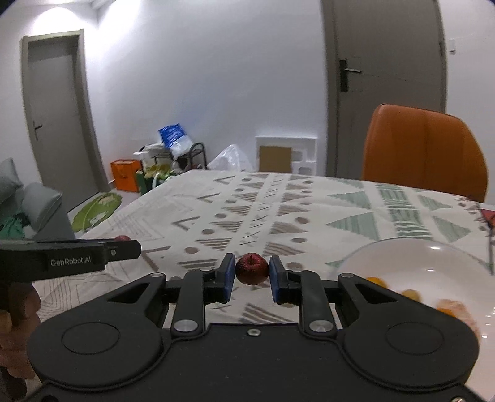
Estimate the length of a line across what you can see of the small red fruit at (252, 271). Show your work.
Real size ≈ 1.8 cm
Endpoints: (252, 253), (252, 285)
Size in pixels = 285 − 253 = 32 px
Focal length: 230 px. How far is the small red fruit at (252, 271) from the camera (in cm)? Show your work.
Distance from the camera = focal length × real size ÷ size in pixels = 230 × 1.8 ÷ 32 = 12.9 cm
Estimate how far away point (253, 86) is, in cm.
157.1
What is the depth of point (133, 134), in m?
2.16
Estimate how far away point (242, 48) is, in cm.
144.5
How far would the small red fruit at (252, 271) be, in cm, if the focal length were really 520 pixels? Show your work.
Distance from the camera = focal length × real size ÷ size in pixels = 520 × 1.8 ÷ 32 = 29.2 cm
